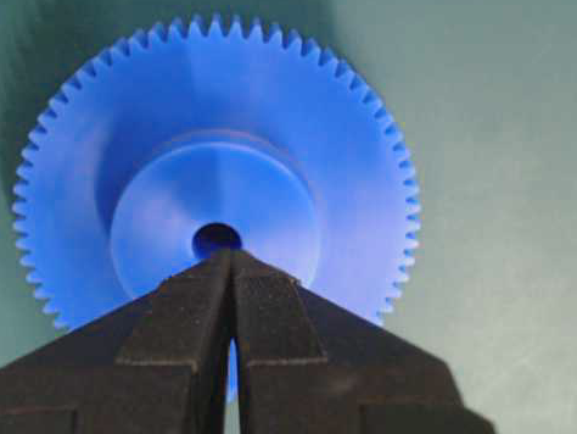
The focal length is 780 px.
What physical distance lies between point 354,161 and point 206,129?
0.128ft

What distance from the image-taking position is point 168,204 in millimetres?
192

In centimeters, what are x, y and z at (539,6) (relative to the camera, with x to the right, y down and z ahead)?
(6.4, -5.4, 20.2)

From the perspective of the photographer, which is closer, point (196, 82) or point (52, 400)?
point (52, 400)

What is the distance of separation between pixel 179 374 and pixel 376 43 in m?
0.129

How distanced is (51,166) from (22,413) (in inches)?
4.67

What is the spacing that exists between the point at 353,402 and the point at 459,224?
14.2 centimetres

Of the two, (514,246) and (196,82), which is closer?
(196,82)

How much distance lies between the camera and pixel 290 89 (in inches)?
7.66

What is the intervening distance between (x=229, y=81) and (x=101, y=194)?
44mm

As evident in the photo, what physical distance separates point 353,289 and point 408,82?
0.058 m

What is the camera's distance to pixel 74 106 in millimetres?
193

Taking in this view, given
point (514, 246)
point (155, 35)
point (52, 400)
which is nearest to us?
point (52, 400)

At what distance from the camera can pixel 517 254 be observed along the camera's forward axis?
0.749 feet

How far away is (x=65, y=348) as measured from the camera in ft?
0.343

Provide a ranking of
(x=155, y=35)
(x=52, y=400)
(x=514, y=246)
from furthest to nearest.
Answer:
(x=514, y=246), (x=155, y=35), (x=52, y=400)

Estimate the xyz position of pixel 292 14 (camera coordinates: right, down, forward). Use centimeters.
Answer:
(0.1, -5.2, 20.0)

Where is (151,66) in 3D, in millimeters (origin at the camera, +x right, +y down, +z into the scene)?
(-34, -37, 190)

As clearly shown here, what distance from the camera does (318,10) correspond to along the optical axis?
0.200 meters

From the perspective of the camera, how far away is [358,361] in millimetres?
97

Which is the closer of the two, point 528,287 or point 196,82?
point 196,82

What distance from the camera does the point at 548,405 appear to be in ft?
0.817

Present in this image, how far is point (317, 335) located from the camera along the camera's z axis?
10.8cm
